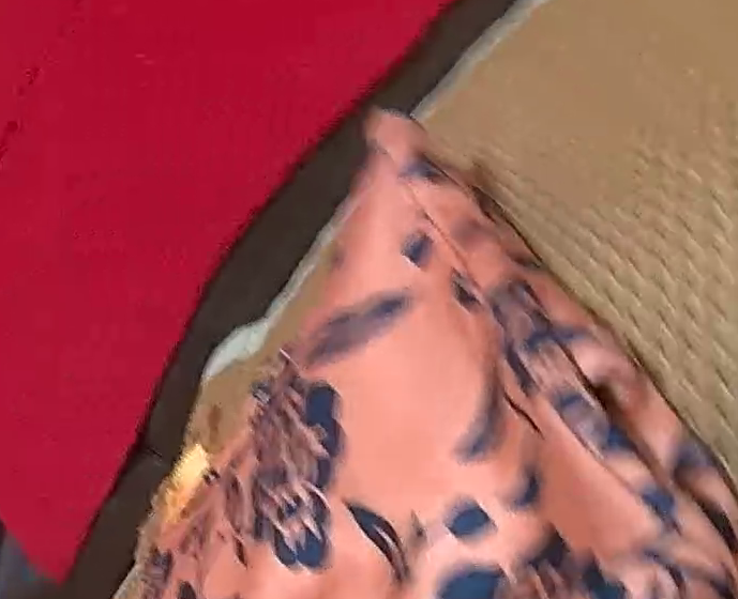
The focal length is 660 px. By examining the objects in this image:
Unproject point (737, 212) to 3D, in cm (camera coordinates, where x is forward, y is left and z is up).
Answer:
(22.7, -13.9, 4.2)

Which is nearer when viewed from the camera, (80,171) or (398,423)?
(398,423)

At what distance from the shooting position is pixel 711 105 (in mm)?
270

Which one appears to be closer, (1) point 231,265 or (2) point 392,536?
(2) point 392,536

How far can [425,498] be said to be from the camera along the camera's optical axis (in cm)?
18.8

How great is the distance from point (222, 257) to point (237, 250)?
1.7 cm

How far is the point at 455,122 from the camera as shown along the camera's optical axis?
48.1 cm

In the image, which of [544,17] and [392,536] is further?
[544,17]

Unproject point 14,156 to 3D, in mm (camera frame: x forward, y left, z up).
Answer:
(694, 418, 197)

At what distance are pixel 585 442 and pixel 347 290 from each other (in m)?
0.11

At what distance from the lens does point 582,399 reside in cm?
16.8

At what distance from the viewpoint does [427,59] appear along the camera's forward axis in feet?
1.86

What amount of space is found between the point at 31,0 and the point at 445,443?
778 millimetres

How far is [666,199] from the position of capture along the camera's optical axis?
26.1 cm

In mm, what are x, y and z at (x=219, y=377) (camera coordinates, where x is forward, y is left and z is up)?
(601, 140, -68)

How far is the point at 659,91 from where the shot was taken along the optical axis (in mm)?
307

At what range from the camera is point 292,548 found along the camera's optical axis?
236 millimetres

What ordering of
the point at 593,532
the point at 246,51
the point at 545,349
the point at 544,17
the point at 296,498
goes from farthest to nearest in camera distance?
the point at 246,51, the point at 544,17, the point at 296,498, the point at 545,349, the point at 593,532

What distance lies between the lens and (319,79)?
0.59 meters

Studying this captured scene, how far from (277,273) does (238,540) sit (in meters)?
0.38

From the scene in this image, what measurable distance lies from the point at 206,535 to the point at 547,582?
0.671 ft

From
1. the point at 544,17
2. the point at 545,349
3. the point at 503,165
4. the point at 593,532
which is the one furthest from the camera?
the point at 544,17

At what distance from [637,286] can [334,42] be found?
0.44 meters
